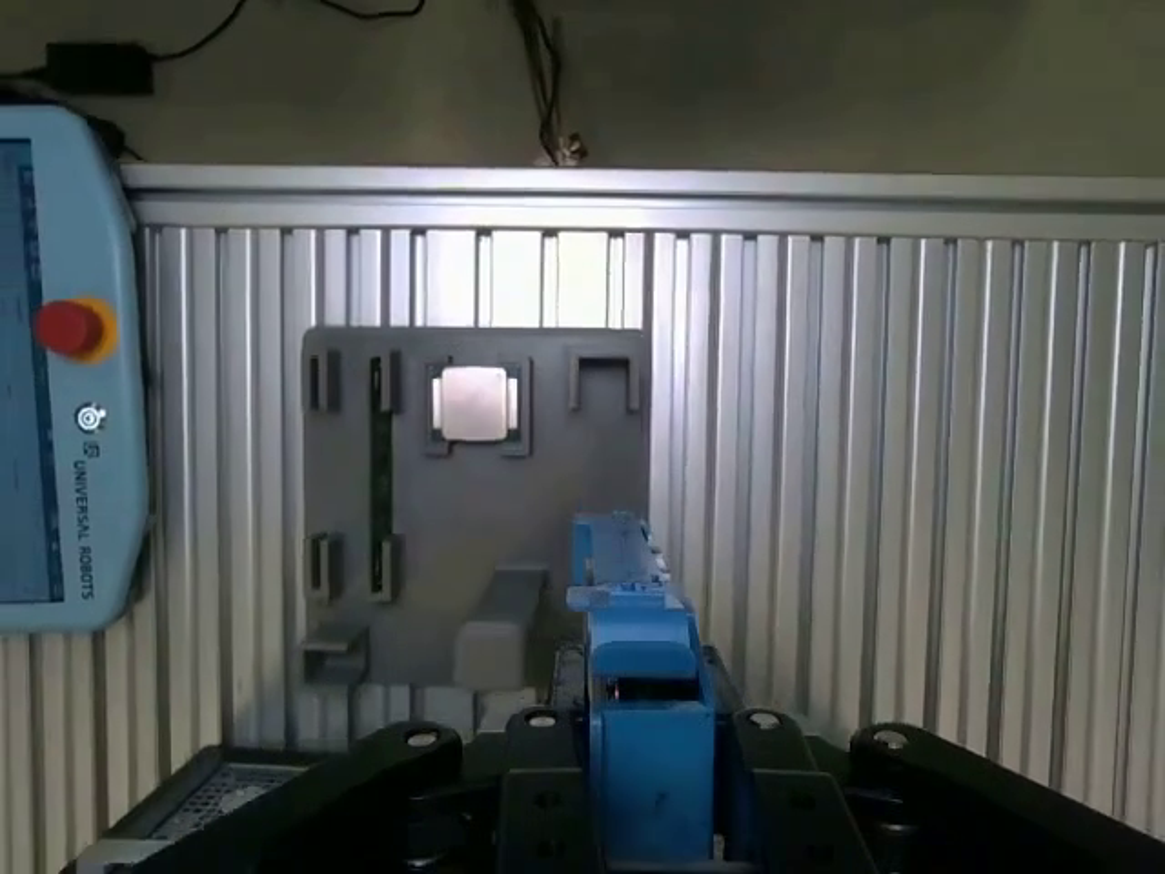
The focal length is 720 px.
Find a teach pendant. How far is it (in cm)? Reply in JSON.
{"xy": [55, 365], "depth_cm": 39.8}
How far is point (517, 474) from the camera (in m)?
0.43
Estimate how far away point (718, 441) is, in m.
0.43
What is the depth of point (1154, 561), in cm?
43.2
